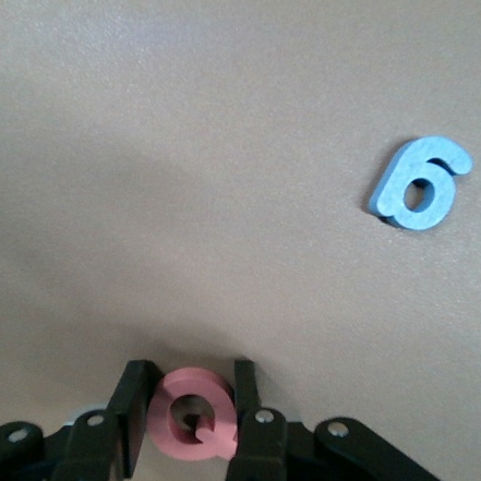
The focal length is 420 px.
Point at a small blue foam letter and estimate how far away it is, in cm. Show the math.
Pixel: (425, 163)
Endpoints: (398, 226), (445, 137)
Apparent size = sqrt((445 - 398)^2 + (226 - 137)^2) = 101 px
Actual size: about 3.4 cm
Depth = focal length * actual size / apparent size = 420 * 3.4 / 101 = 14.1 cm
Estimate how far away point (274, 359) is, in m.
0.158
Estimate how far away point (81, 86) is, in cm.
15.2
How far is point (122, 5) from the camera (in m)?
0.149
